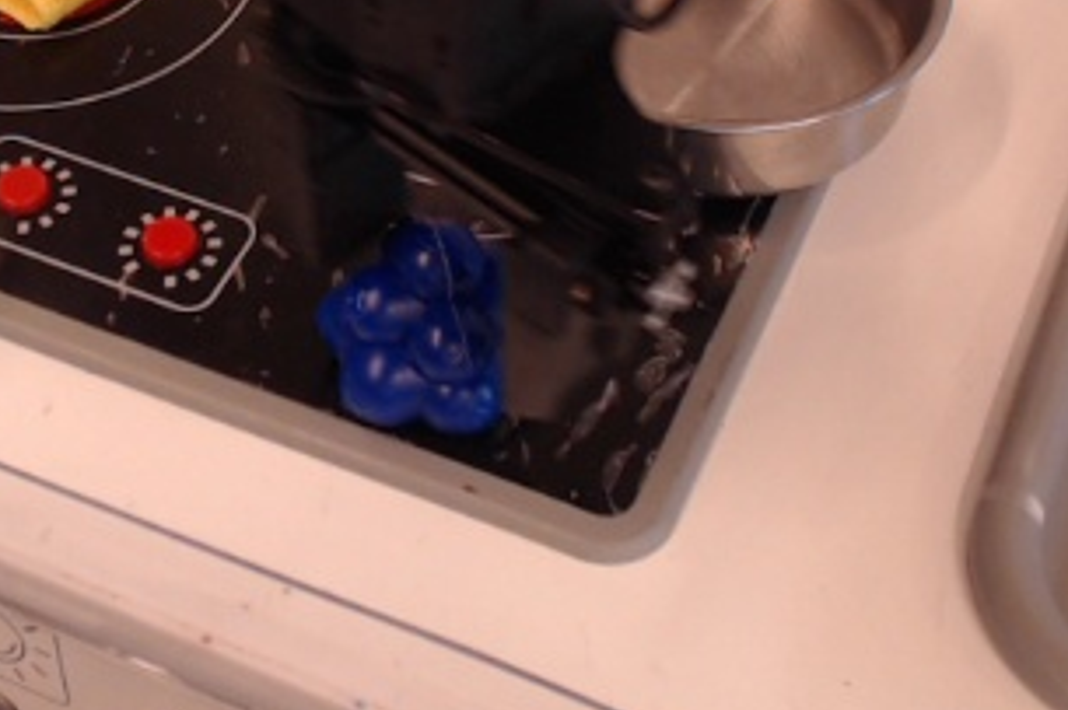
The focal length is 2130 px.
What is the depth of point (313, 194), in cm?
41.5
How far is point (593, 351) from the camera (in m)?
0.40
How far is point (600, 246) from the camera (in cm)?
36.3
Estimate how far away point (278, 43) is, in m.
0.40
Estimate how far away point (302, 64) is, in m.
0.40
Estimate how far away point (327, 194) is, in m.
0.42
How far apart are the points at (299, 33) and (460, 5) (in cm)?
6.3
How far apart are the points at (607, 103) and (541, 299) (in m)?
0.04
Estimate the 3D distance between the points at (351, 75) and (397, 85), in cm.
3.1
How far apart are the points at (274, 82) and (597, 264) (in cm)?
7.5
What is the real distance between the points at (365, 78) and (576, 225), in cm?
5.7
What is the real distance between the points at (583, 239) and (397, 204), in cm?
8.2
